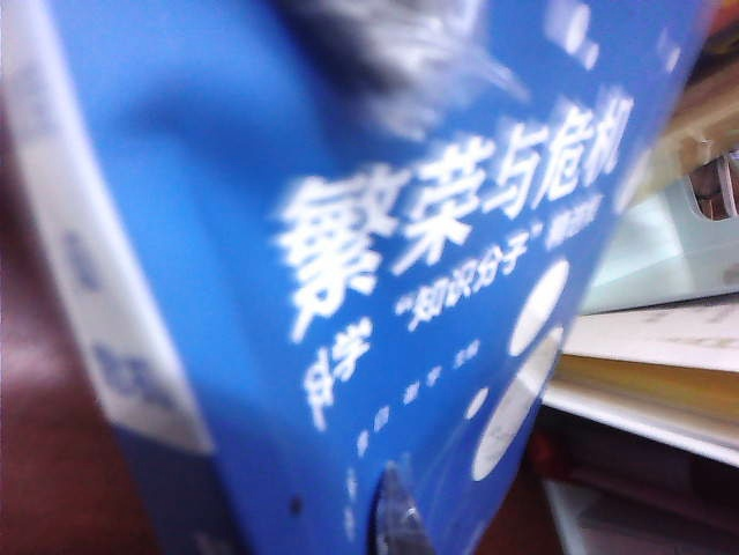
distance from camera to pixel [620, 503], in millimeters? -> It's roughly 289 mm from the lens.
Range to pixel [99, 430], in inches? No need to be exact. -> Around 8 in.
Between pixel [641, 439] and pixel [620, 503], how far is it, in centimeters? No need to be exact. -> Somewhere around 5 cm.
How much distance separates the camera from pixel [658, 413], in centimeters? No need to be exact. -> 19 cm or so.
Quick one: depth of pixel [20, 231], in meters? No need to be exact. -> That's 0.21 m.
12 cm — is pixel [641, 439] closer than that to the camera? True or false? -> false
